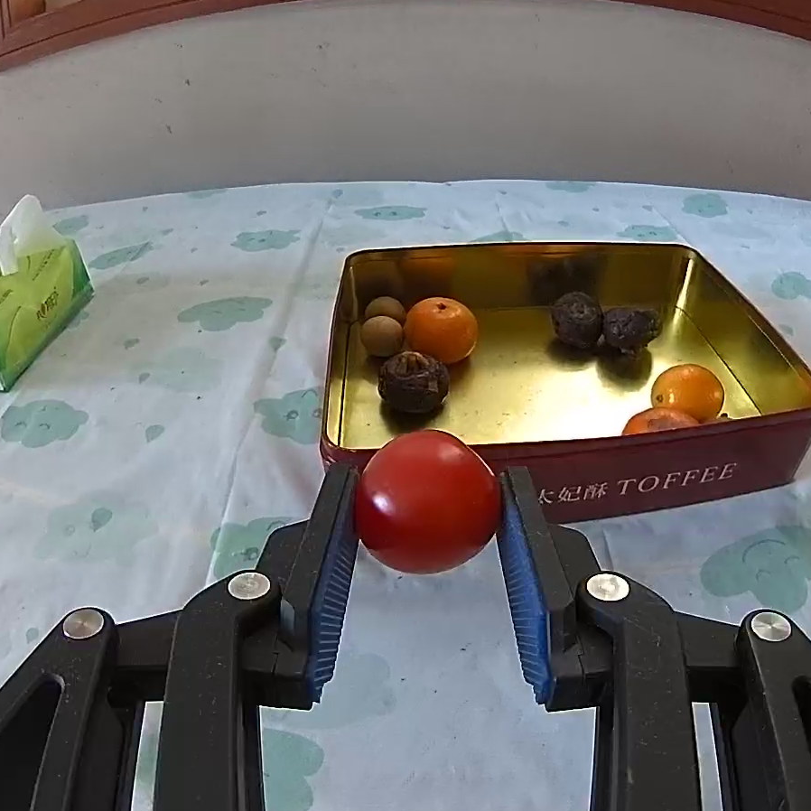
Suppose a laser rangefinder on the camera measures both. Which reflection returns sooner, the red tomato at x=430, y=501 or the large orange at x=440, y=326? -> The red tomato.
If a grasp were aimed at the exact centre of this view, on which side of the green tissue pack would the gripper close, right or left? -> Right.
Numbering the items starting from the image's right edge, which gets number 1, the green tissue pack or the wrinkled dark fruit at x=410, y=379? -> The wrinkled dark fruit.
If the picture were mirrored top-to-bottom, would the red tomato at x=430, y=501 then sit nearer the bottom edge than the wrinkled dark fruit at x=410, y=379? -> No.
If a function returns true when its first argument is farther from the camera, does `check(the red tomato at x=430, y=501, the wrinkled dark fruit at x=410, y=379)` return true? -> No.
